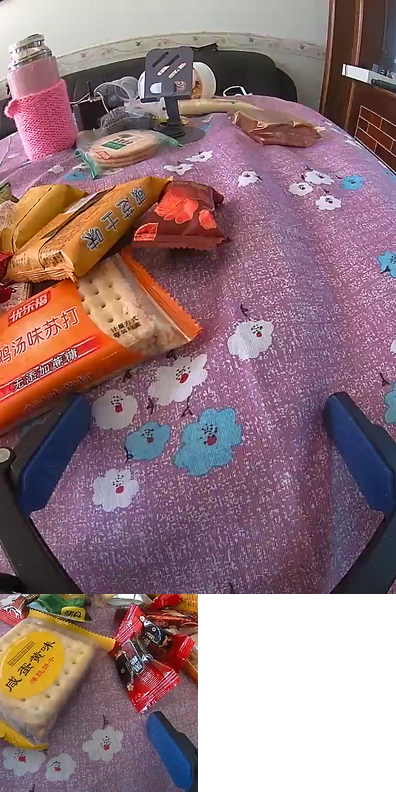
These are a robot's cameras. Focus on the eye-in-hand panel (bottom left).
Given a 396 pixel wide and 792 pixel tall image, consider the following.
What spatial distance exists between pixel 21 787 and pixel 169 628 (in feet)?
0.544

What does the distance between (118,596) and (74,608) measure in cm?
4.3

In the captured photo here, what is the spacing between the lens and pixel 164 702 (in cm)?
13.1

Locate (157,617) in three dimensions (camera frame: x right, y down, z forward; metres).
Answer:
(0.054, -0.063, 0.144)

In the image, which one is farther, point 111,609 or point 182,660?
point 111,609

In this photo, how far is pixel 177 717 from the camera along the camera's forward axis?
0.126m

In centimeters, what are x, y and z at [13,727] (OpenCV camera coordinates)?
(-4.7, 2.1, 9.5)

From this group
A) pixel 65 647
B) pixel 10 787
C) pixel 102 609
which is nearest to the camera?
pixel 10 787

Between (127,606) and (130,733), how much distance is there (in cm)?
10.5

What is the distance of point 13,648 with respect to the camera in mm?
111

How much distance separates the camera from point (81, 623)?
0.153 meters

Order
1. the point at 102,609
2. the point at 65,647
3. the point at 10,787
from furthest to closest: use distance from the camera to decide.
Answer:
the point at 102,609
the point at 65,647
the point at 10,787

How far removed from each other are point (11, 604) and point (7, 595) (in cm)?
4.0

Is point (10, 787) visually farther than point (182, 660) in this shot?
No

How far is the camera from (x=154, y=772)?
107 millimetres

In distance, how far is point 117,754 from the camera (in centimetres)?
11.0

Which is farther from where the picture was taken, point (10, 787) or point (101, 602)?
point (101, 602)

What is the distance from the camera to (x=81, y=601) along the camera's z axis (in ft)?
0.428

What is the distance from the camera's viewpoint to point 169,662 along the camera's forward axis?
0.130 meters

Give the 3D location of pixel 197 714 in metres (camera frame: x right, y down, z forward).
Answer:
(0.079, 0.020, 0.129)

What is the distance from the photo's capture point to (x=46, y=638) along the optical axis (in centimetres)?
11.9

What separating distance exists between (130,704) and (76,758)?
0.051 meters
